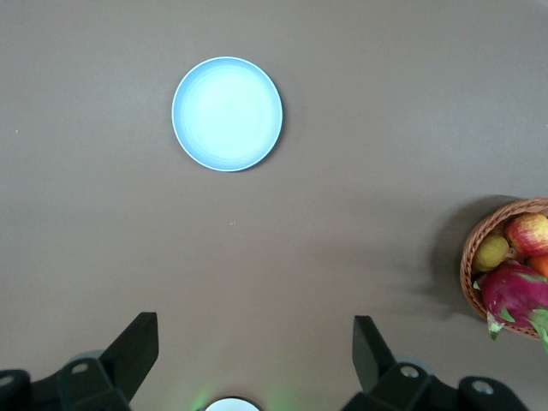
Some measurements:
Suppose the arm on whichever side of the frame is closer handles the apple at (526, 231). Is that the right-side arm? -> Yes
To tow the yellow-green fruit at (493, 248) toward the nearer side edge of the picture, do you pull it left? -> No
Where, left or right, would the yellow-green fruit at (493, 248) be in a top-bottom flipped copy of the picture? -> Right
